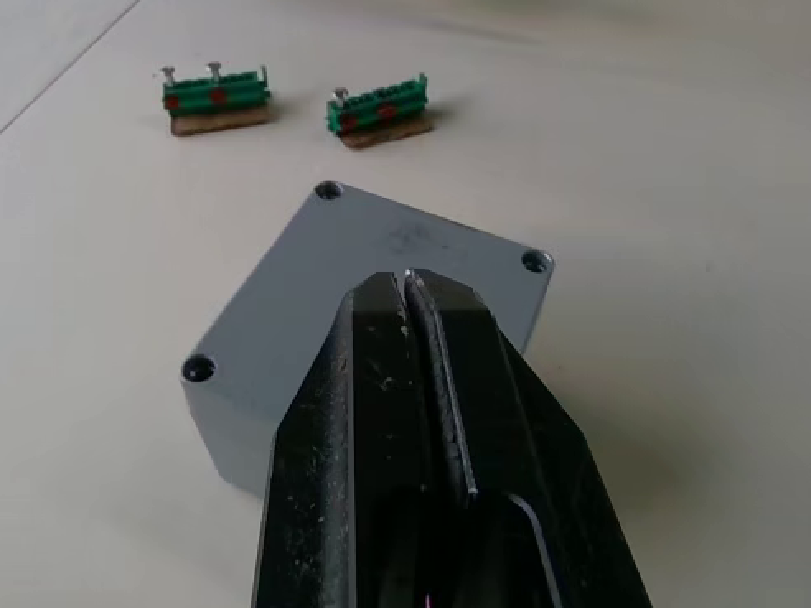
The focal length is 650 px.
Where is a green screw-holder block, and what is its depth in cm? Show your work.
Location: (389, 104)
Edges: (326, 122), (426, 93)
Span in the image = √((426 − 326)² + (122 − 93)²) = 104 px
Actual span ≈ 4.7 cm
Distance from the camera = focal length × actual span ÷ span in the image = 650 × 4.7 ÷ 104 = 29.4 cm
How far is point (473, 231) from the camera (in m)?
0.18
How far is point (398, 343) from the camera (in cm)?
7.1
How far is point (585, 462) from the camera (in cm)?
6.2
